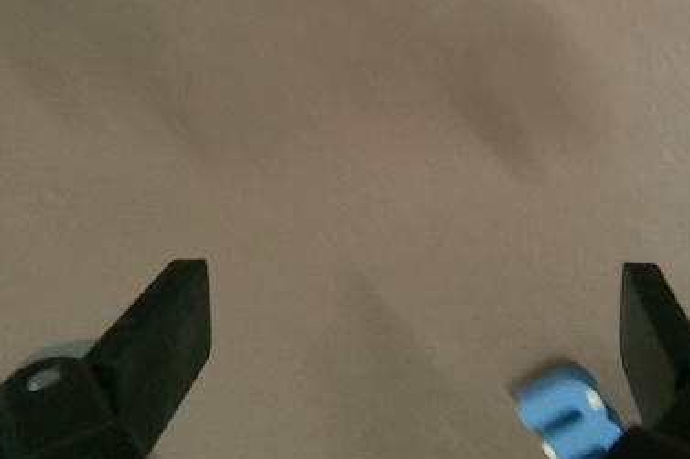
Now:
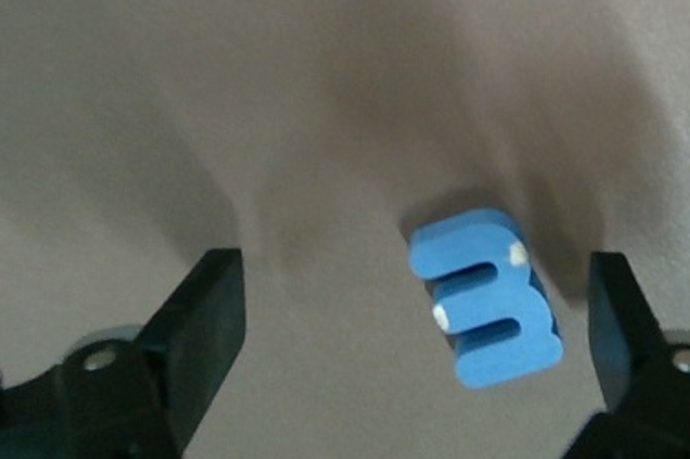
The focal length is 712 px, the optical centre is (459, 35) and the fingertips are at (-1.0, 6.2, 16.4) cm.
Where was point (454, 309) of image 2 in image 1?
[558, 445]
